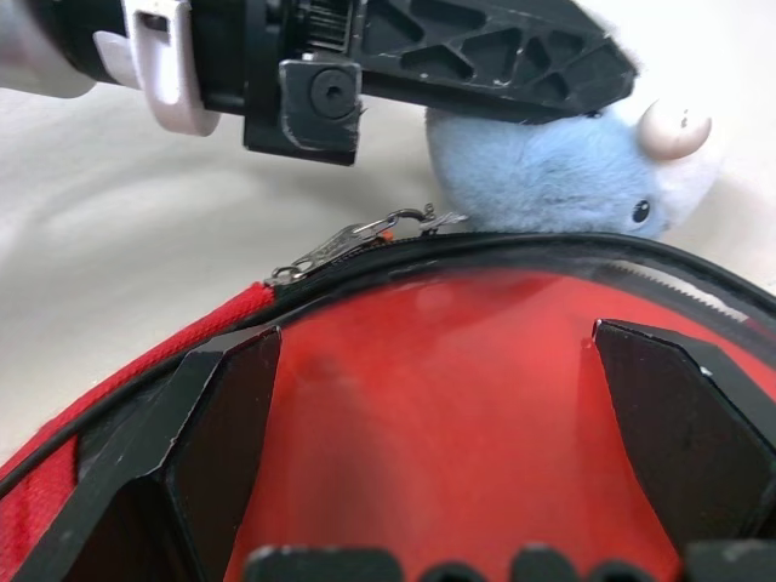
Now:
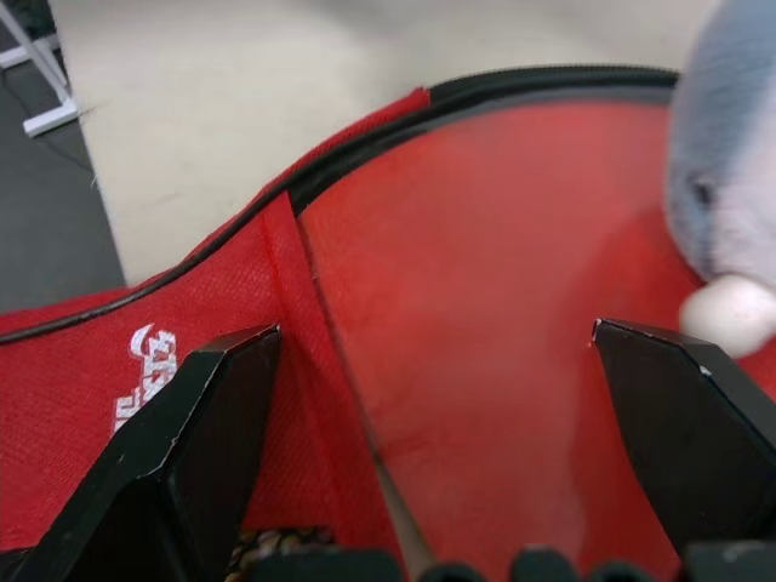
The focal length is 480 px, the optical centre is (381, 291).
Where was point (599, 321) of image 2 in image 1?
on the gripper
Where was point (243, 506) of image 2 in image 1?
on the gripper
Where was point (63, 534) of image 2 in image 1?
on the gripper
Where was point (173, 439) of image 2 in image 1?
on the gripper
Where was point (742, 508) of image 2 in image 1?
on the gripper
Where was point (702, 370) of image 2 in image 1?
on the gripper
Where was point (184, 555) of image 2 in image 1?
on the gripper
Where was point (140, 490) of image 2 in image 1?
on the gripper
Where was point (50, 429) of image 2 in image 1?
out of view
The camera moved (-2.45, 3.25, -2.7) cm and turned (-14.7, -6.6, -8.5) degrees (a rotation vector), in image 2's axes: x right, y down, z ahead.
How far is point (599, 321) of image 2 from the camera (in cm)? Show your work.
Same point in image 1: it moves with the camera, so can't triangulate
Depth: about 10.1 cm
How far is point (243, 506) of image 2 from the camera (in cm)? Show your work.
Same point in image 1: it moves with the camera, so can't triangulate
Depth: about 7.9 cm
